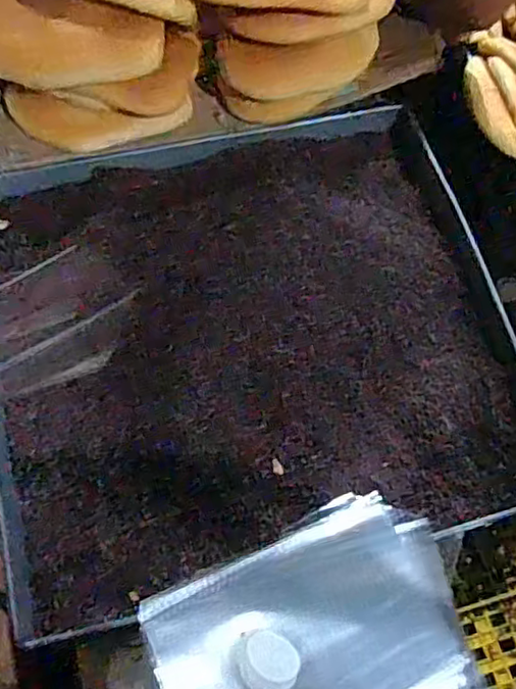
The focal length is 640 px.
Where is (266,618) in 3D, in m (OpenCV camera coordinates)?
(0.008, 0.204, 0.465)

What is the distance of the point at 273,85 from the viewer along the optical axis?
0.688 m

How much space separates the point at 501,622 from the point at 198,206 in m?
0.477

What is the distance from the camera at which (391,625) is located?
463 mm

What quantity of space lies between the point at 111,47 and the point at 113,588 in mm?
490

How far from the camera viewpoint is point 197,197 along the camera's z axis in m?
0.660

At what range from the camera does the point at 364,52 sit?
67.9 centimetres

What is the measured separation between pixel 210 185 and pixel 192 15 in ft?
0.491

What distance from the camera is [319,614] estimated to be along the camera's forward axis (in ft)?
1.537

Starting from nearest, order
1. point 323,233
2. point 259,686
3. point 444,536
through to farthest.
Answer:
point 259,686 < point 444,536 < point 323,233

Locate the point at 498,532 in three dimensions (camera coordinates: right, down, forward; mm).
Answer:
(217, 170, 554)

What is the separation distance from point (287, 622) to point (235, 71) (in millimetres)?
529

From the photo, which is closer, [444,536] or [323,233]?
[444,536]

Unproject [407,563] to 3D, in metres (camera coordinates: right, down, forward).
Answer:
(0.117, 0.171, 0.482)

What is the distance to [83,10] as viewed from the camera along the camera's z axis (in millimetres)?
622

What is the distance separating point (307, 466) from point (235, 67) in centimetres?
40.9

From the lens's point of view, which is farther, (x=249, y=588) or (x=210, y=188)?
(x=210, y=188)

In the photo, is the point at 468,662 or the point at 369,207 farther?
the point at 369,207

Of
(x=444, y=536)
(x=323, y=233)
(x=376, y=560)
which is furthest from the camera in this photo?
(x=323, y=233)

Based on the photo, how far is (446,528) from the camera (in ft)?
1.822

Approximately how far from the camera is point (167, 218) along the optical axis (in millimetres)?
651

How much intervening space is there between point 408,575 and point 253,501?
15.1 centimetres

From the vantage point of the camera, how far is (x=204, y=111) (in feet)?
2.263
